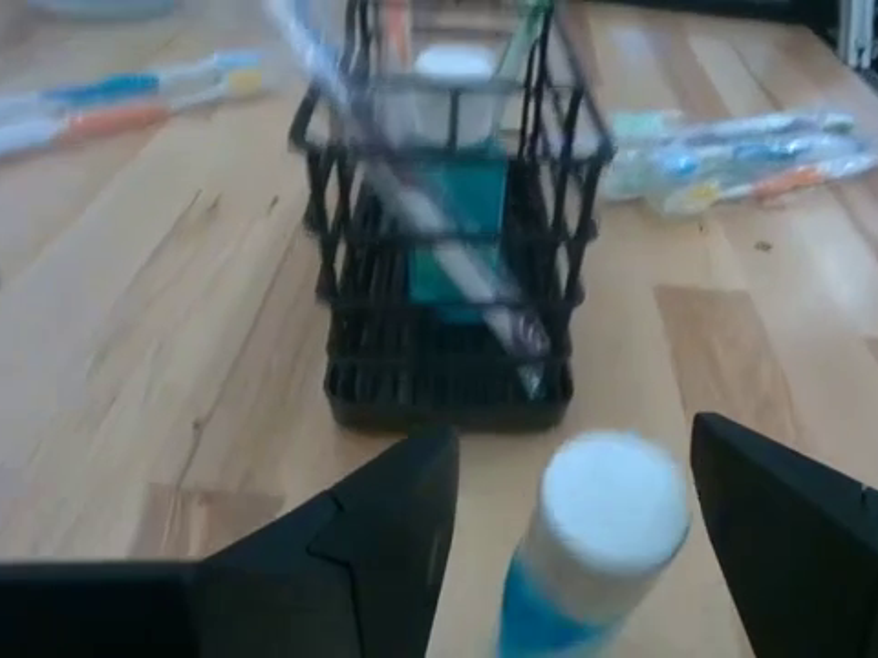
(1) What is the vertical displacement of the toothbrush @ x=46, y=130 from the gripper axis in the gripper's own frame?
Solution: up 5.1 centimeters
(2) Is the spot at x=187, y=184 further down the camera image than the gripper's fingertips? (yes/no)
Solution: no
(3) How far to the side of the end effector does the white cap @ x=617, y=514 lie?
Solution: right 0.3 centimeters
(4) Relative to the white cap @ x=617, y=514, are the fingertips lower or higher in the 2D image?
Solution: higher
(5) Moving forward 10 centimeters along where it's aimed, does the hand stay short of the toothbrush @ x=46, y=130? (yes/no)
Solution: yes
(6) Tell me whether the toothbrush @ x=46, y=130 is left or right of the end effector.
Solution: left
